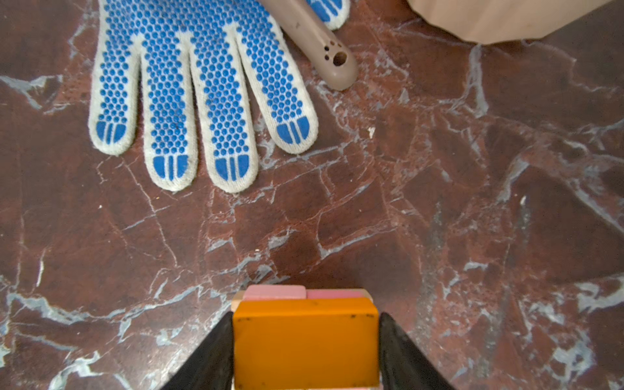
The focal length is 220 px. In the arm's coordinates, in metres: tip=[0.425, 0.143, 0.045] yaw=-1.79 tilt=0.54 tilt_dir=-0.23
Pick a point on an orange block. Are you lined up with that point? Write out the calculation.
Orange block: pixel (304, 343)
Going straight down, the gripper lands at: (301, 322)
Offset right in the picture ≈ 0.002 m
Offset up in the picture ≈ -0.004 m
Picture right, in the arm's axes = (cos(yaw), sin(yaw)) = (cos(-1.79), sin(-1.79)) = (-0.217, -0.976)
Picture up, in the arm's axes = (-sin(yaw), cos(yaw)) = (0.976, -0.217)
Move = offset right * picture right + offset up * picture up = 0.002 * (-0.217, -0.976) + (-0.004) * (0.976, -0.217) = (-0.004, -0.001) m
New position = tip + move = (0.425, 0.143) + (-0.004, -0.001) = (0.421, 0.142) m
Length of the move = sqrt((-0.004)^2 + (-0.001)^2) = 0.004 m
Lined up (within 0.02 m)? 0.004 < 0.02, so yes
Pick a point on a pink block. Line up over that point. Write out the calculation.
Pink block: pixel (258, 291)
Going straight down, the gripper lands at: (301, 322)
Offset right in the picture ≈ -0.020 m
Offset up in the picture ≈ 0.009 m
Picture right, in the arm's axes = (cos(yaw), sin(yaw)) = (cos(-1.79), sin(-1.79)) = (-0.217, -0.976)
Picture up, in the arm's axes = (-sin(yaw), cos(yaw)) = (0.976, -0.217)
Move = offset right * picture right + offset up * picture up = -0.020 * (-0.217, -0.976) + 0.009 * (0.976, -0.217) = (0.013, 0.018) m
New position = tip + move = (0.425, 0.143) + (0.013, 0.018) = (0.438, 0.161) m
Length of the move = sqrt(0.013^2 + 0.018^2) = 0.022 m
Already lined up (within 0.02 m)? 0.022 >= 0.02, so no
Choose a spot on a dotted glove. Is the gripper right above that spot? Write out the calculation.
Dotted glove: pixel (185, 42)
Going straight down, the gripper lands at: (301, 322)
Offset right in the picture ≈ -0.066 m
Offset up in the picture ≈ 0.137 m
Picture right, in the arm's axes = (cos(yaw), sin(yaw)) = (cos(-1.79), sin(-1.79)) = (-0.217, -0.976)
Picture up, in the arm's axes = (-sin(yaw), cos(yaw)) = (0.976, -0.217)
Move = offset right * picture right + offset up * picture up = -0.066 * (-0.217, -0.976) + 0.137 * (0.976, -0.217) = (0.148, 0.035) m
New position = tip + move = (0.425, 0.143) + (0.148, 0.035) = (0.573, 0.178) m
Length of the move = sqrt(0.148^2 + 0.035^2) = 0.152 m
Lined up (within 0.02 m)? 0.152 >= 0.02, so no
